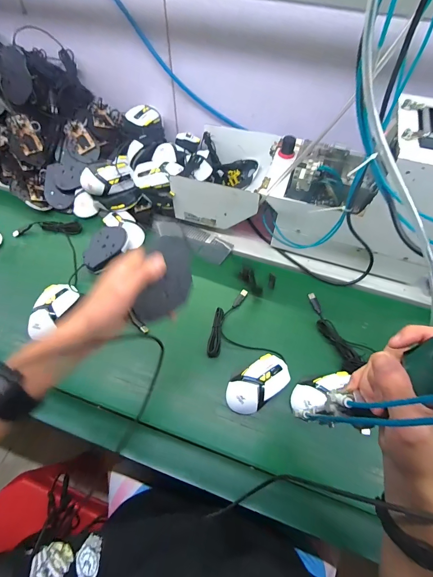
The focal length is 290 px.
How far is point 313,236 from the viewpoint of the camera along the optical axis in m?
0.618

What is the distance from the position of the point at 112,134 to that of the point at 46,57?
262 mm

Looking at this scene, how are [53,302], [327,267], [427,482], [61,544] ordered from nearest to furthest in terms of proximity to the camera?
[427,482] → [61,544] → [53,302] → [327,267]

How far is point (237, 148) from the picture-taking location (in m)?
0.757

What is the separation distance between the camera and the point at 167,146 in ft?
2.376

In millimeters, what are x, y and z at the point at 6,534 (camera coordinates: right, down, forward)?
(-480, 564, 667)

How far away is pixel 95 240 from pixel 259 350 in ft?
1.420

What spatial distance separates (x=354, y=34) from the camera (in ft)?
1.906

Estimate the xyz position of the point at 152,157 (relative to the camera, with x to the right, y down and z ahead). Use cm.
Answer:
(-15.7, -32.0, 71.3)

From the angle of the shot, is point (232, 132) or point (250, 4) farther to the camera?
point (232, 132)

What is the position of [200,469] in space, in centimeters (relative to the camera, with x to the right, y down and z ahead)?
(-2.7, 29.8, 47.9)

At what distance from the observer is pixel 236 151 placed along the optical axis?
2.494 ft

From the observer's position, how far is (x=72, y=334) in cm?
31.4

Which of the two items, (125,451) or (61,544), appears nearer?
(61,544)

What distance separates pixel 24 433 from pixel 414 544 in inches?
51.38

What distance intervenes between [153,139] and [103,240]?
284 mm

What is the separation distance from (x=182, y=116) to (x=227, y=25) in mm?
220

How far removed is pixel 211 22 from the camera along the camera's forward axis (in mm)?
625

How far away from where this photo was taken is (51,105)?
2.376 ft

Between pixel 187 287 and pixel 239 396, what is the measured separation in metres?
0.237

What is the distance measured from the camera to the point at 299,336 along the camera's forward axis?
1.912ft

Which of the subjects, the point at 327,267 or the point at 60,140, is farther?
the point at 60,140

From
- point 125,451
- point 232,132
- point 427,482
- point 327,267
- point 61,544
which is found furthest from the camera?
point 232,132
